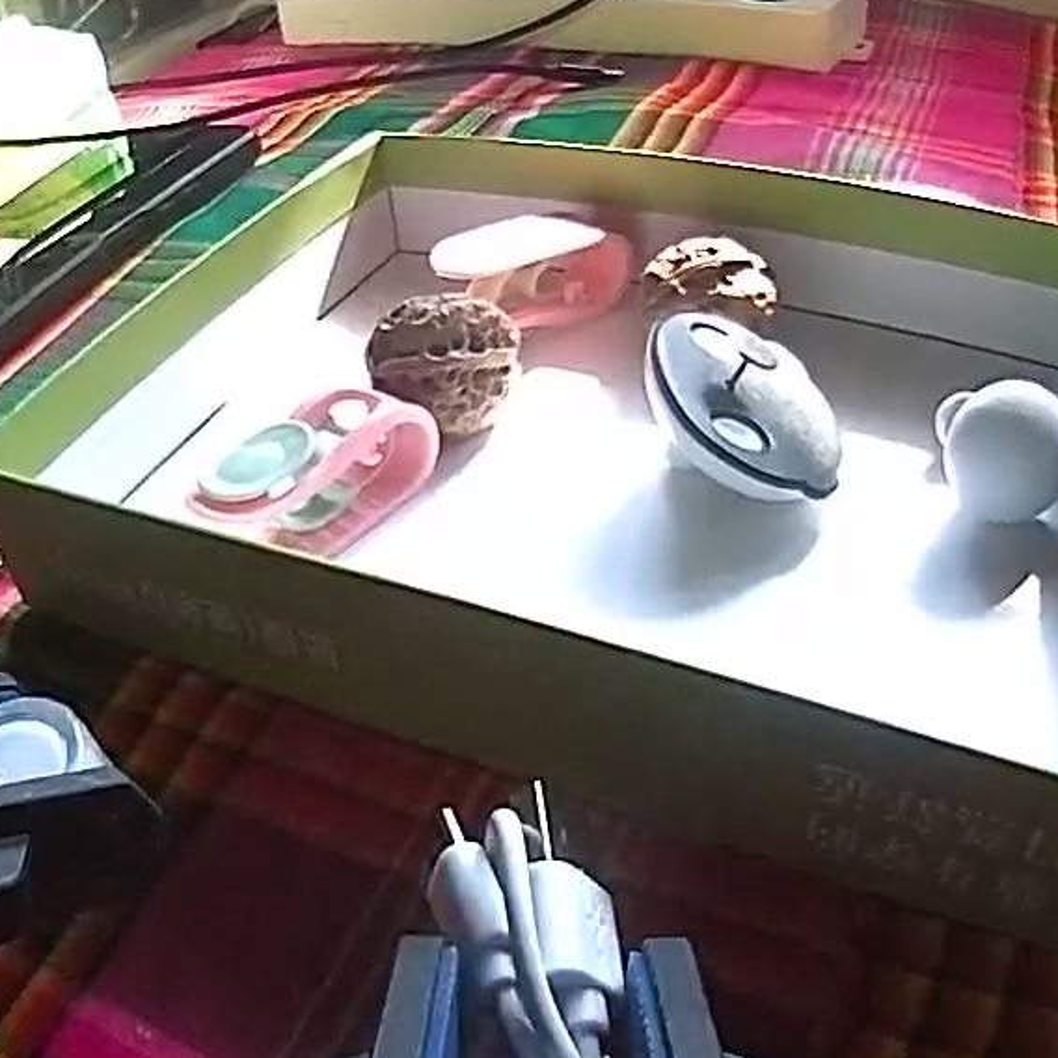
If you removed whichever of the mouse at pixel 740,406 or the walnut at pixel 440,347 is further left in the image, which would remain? the mouse
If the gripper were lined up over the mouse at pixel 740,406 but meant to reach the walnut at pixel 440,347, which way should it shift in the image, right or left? left
